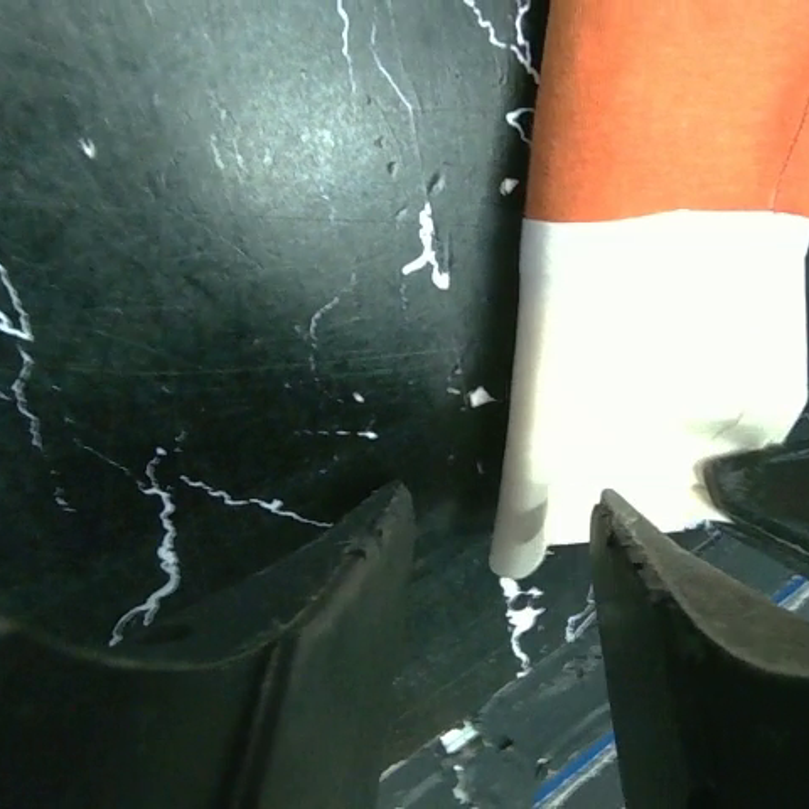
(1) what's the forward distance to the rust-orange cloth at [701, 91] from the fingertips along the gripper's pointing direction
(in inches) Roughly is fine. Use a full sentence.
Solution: The axial distance from the jaws to the rust-orange cloth at [701, 91] is 2 in.
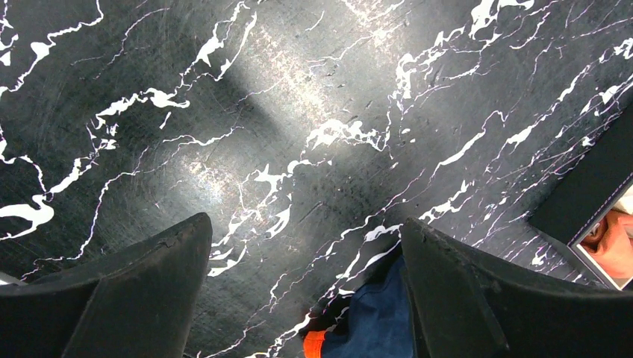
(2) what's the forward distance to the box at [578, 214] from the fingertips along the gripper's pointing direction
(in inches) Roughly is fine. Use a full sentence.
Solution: The axial distance from the jaws to the box at [578, 214] is 4 in.
